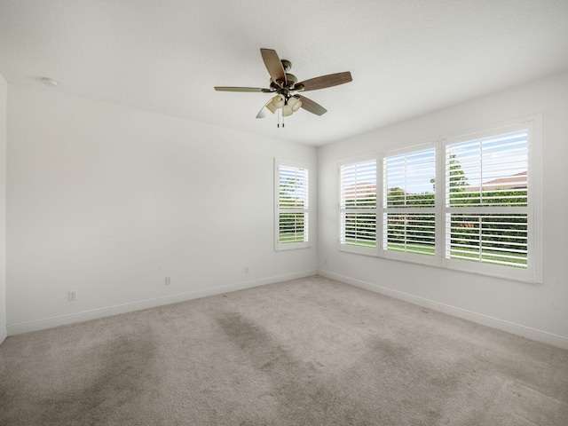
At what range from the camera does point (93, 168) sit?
10.4 feet

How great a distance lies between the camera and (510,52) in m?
2.23

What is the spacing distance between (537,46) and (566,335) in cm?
271

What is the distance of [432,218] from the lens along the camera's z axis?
11.6 feet

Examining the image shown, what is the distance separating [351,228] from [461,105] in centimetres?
243

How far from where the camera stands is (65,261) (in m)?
3.02

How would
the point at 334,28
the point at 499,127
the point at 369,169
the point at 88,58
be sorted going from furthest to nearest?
the point at 369,169 → the point at 499,127 → the point at 88,58 → the point at 334,28

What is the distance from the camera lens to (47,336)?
272 centimetres

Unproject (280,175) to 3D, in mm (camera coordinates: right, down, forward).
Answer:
(-59, -718, 4863)

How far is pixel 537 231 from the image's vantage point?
266cm

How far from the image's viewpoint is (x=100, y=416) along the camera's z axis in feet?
5.41

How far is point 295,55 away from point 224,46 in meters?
0.61

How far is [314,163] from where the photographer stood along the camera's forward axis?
17.7ft

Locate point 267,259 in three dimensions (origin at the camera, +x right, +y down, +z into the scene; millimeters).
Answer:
(-302, 858, 4703)

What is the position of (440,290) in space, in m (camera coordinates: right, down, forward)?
(2.12, 1.05, 3.45)

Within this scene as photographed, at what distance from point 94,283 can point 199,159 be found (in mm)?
2152

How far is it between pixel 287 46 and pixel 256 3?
0.48 m

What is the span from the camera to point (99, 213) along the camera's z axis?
321cm

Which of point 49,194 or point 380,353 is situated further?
point 49,194

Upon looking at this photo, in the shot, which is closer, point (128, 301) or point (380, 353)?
point (380, 353)

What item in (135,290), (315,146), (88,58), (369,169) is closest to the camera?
(88,58)

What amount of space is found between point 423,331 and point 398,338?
1.31ft

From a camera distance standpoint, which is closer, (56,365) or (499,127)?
(56,365)
